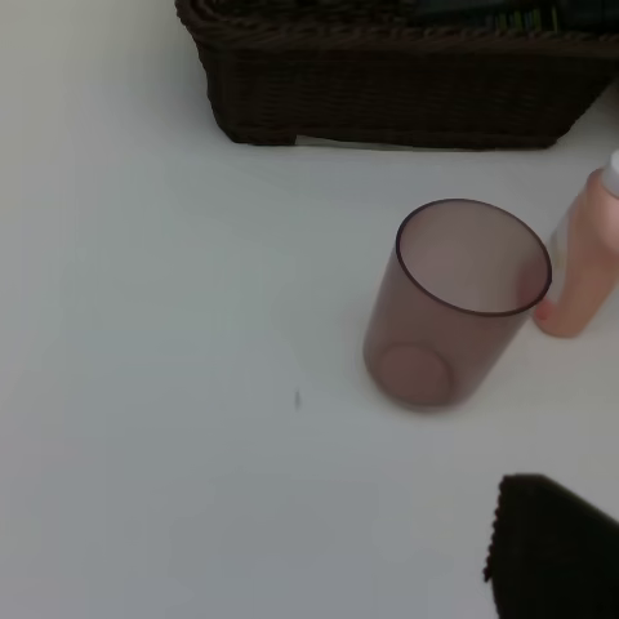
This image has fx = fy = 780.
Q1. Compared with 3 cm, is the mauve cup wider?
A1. yes

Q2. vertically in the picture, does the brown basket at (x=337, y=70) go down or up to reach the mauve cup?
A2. down

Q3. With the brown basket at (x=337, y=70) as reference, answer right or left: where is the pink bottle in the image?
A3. right

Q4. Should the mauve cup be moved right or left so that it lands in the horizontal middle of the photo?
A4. left

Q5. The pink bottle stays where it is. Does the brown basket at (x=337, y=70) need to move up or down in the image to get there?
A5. down

